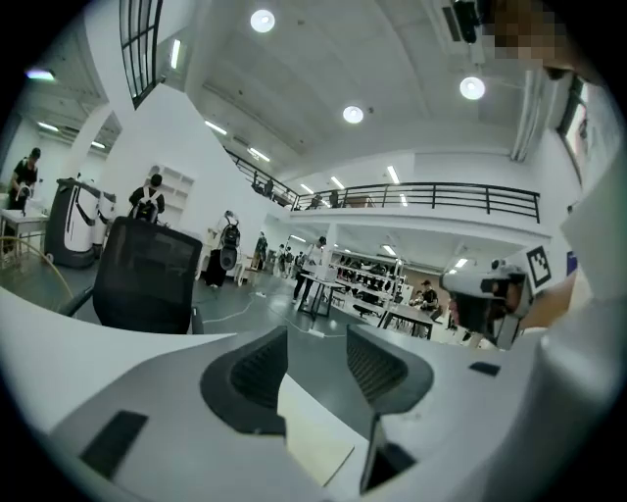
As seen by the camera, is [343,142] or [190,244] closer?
[190,244]

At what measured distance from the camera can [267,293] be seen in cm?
345.5

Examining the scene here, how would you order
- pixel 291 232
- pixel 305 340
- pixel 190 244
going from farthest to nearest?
pixel 291 232 → pixel 305 340 → pixel 190 244

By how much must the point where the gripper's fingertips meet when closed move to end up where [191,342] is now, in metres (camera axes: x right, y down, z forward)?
(-0.345, 0.195, 0.181)

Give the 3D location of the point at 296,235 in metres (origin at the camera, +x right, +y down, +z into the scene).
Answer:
(-0.907, -0.750, 6.957)

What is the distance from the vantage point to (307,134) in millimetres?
5442

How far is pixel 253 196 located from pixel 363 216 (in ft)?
9.99

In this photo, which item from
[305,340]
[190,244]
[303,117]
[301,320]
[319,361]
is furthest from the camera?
[303,117]

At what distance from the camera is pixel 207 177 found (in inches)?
103.09

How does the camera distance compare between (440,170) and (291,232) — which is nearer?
(440,170)

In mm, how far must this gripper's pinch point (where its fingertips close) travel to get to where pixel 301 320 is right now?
2674

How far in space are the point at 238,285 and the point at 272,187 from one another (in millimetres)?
4571

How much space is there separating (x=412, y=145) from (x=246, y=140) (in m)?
7.73

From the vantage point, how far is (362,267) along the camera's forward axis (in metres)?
3.92

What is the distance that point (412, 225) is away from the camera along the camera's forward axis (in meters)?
3.03

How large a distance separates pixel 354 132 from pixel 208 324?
6.92m

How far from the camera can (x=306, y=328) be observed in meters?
2.21

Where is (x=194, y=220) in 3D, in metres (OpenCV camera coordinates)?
(-2.558, -0.665, 2.572)

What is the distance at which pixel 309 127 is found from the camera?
16.587ft

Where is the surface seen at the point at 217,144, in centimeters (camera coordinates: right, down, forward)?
(-228.1, -248.4, 259.3)

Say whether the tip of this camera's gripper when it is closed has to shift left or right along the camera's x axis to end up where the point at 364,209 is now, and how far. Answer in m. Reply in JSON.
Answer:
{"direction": "right", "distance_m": 1.341}

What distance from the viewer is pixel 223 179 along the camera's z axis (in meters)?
2.92

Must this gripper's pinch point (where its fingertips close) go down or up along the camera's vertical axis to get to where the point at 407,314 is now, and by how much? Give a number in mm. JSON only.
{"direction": "down", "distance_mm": 757}

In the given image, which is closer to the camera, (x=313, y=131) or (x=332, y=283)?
(x=332, y=283)

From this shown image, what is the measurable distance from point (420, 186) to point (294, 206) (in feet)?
16.50

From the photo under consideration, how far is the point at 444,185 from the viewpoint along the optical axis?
8.963ft

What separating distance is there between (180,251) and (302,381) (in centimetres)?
137.7
